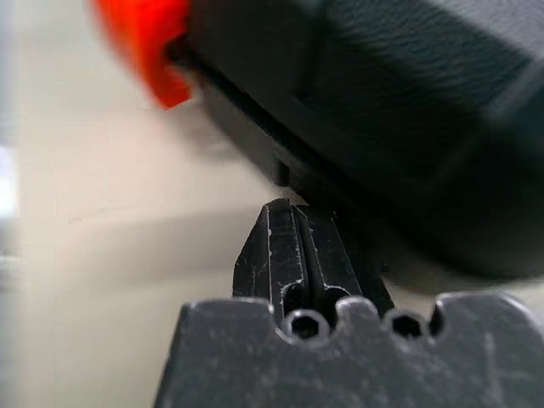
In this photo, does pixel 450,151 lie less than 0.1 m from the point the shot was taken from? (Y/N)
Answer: Y.
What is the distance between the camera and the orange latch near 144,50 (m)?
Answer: Its depth is about 0.084 m.
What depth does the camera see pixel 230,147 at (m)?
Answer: It's 0.119 m away.
